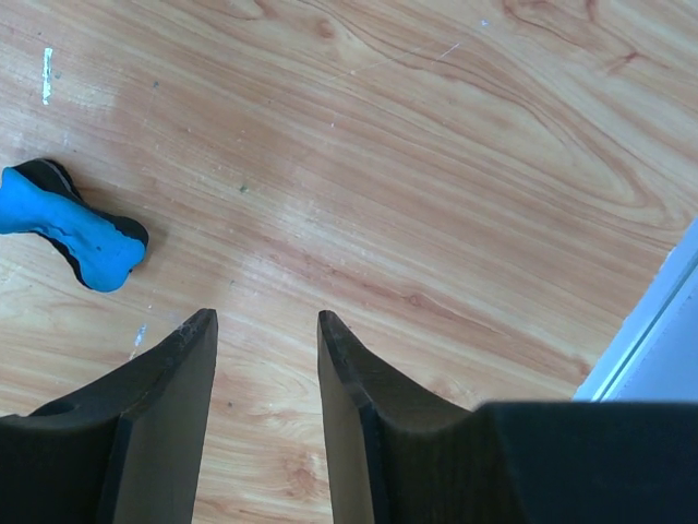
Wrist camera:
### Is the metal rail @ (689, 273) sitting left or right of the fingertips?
Looks like right.

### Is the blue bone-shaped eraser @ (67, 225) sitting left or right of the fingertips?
Looks like left.

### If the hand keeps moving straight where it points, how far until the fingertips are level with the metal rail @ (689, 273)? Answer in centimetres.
About 12.2cm along the axis.

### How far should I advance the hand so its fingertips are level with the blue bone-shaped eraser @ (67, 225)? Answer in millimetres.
Looks like 76mm.

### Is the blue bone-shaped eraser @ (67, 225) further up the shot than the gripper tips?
Yes.

